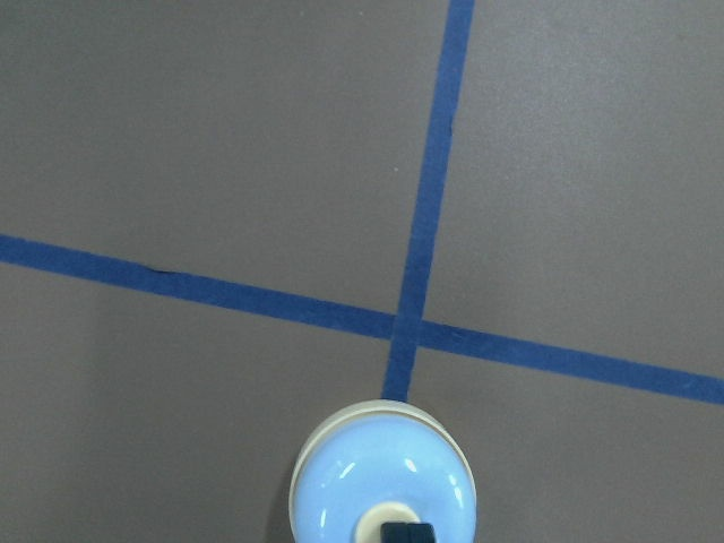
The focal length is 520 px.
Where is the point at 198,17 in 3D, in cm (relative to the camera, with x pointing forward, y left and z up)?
(20.3, 6.4, 9.8)

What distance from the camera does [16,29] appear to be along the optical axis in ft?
0.66

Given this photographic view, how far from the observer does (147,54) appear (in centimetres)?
20.1

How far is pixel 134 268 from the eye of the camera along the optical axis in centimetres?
19.4

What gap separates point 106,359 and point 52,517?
0.192 ft

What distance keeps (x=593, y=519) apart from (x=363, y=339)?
106mm

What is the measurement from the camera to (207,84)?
0.20 m

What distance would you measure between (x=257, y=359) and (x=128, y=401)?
0.05m

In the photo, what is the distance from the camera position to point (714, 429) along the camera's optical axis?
0.639ft

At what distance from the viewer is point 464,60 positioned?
20.4 centimetres

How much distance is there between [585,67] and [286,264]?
14.1 cm

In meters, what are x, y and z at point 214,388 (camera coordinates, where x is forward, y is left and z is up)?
(0.191, 0.054, -0.044)

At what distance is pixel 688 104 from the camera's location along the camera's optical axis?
0.677 feet

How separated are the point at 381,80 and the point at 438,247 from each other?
6.8 cm

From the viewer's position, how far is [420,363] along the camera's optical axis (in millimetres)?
194

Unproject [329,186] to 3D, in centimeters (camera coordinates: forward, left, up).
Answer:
(19.9, 1.2, 3.2)

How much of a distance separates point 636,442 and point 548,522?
44 mm

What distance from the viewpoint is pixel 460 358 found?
194mm
